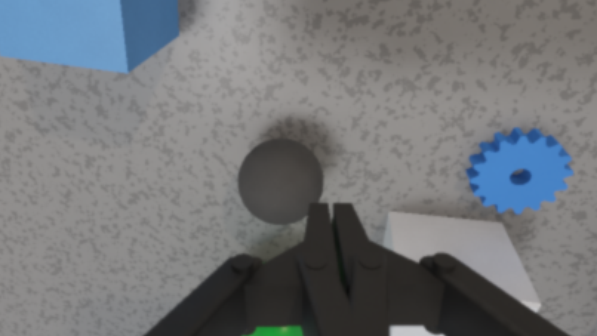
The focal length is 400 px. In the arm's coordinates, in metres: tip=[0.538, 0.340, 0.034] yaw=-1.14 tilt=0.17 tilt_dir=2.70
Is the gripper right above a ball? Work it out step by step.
Ball: at (280, 181)
Going straight down, the gripper lands at: (337, 95)
Offset right in the picture ≈ -0.022 m
Offset up in the picture ≈ -0.024 m
Picture right, in the arm's axes = (cos(yaw), sin(yaw)) = (cos(-1.14), sin(-1.14)) = (0.418, -0.909)
Picture up, in the arm's axes = (-sin(yaw), cos(yaw)) = (0.909, 0.418)
Move = offset right × picture right + offset up × picture up = -0.022 × (0.418, -0.909) + (-0.024) × (0.909, 0.418) = (-0.031, 0.010) m
Target = tip + move = (0.538, 0.340) + (-0.031, 0.010) = (0.507, 0.350) m
Distance to move = √((-0.031)² + 0.010²) = 0.033 m
Lined up (within 0.02 m)? 0.033 ≥ 0.02, so no
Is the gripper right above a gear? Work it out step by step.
Gear: at (525, 184)
Going straight down, the gripper lands at: (337, 95)
Offset right in the picture ≈ 0.087 m
Offset up in the picture ≈ -0.037 m
Picture right, in the arm's axes = (cos(yaw), sin(yaw)) = (cos(-1.14), sin(-1.14)) = (0.418, -0.909)
Picture up, in the arm's axes = (-sin(yaw), cos(yaw)) = (0.909, 0.418)
Move = offset right × picture right + offset up × picture up = 0.087 × (0.418, -0.909) + (-0.037) × (0.909, 0.418) = (0.003, -0.095) m
Target = tip + move = (0.538, 0.340) + (0.003, -0.095) = (0.541, 0.245) m
Distance to move = √(0.003² + (-0.095)²) = 0.095 m
Lined up (within 0.02 m)? 0.095 ≥ 0.02, so no
